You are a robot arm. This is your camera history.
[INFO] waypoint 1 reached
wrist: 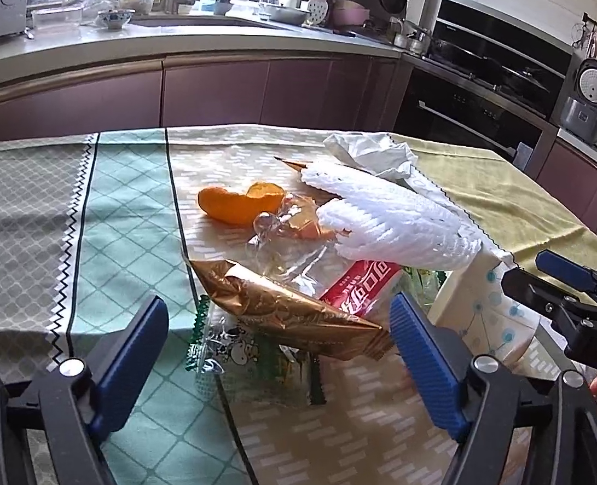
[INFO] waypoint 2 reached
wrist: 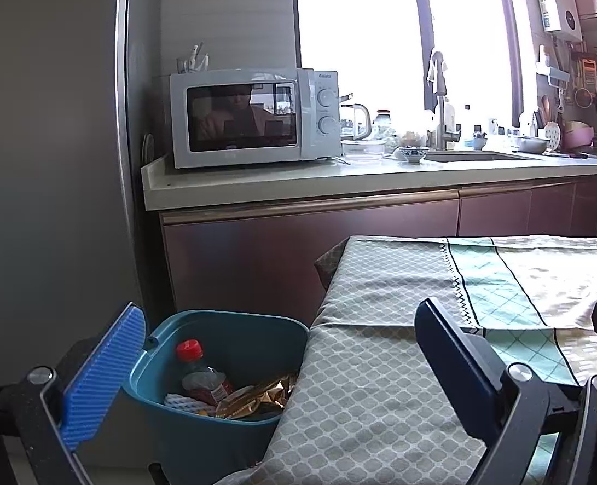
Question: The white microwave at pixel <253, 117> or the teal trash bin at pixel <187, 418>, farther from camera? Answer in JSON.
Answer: {"answer": "white microwave"}

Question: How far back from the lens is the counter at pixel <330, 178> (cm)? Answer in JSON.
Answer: {"answer_cm": 69.3}

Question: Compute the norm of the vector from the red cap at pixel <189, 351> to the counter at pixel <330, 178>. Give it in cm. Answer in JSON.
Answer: {"answer_cm": 45.1}

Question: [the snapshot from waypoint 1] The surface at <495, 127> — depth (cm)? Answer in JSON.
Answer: {"answer_cm": 143.5}

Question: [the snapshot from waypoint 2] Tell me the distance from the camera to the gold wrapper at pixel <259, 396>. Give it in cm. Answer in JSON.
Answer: {"answer_cm": 36.2}

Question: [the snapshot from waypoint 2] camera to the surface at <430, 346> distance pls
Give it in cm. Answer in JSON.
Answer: {"answer_cm": 10.0}

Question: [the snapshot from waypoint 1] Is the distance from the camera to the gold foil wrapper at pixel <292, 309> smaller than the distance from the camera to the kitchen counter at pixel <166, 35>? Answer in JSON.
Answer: {"answer": true}

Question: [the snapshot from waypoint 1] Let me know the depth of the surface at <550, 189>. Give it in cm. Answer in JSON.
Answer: {"answer_cm": 130.7}

